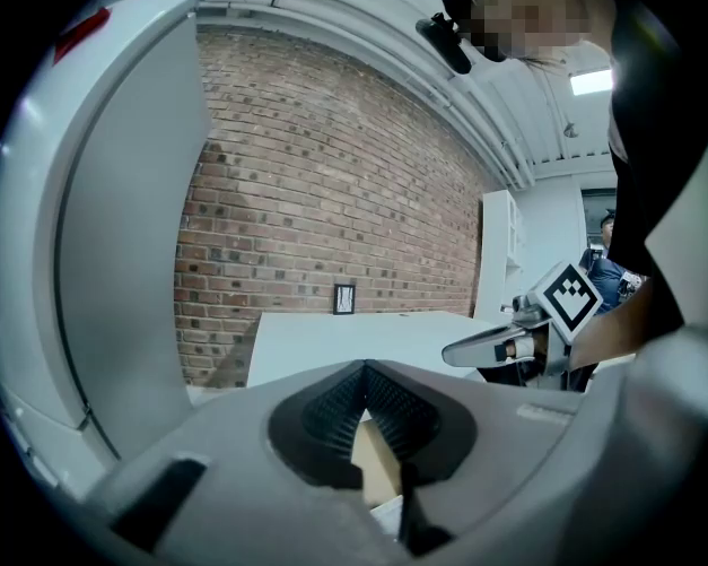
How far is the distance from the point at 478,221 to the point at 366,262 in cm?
139.5

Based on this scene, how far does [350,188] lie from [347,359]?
78.8 cm

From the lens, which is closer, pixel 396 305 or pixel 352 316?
pixel 352 316

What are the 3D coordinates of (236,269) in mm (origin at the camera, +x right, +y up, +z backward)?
(-485, 53, -627)

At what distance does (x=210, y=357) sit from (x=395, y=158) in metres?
1.464

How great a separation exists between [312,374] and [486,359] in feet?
0.621

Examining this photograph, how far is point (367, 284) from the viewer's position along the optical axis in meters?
0.919

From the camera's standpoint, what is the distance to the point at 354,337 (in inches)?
22.94

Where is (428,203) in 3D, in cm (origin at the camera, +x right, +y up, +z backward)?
(52.4, 55.8, -107.2)

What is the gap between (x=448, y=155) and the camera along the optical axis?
114.9cm

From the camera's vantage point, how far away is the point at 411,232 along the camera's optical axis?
1024 millimetres

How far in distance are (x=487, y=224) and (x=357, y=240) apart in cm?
137.2

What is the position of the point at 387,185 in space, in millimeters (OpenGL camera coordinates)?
(197, 571, -904)

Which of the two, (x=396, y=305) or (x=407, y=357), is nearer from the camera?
(x=407, y=357)

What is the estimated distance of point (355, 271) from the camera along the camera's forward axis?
87.6 centimetres

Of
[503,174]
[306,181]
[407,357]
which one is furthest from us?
[503,174]

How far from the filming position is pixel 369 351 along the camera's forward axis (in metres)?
0.481

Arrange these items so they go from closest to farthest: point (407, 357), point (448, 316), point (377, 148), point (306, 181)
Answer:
1. point (407, 357)
2. point (306, 181)
3. point (377, 148)
4. point (448, 316)

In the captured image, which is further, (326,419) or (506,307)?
(506,307)

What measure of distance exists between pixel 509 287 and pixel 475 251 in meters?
0.724

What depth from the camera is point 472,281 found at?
145.7 cm

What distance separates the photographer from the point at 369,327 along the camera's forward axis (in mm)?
711

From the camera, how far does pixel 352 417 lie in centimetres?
8.7
